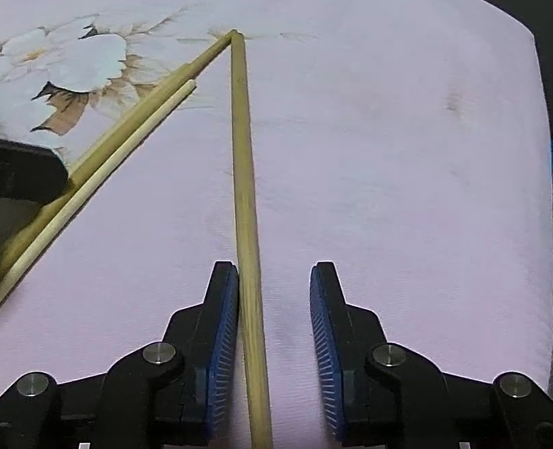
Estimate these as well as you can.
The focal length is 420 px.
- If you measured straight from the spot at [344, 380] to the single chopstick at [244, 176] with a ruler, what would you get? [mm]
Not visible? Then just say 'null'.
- Best guess: 100 millimetres.
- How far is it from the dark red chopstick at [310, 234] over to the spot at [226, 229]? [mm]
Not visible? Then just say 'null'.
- null
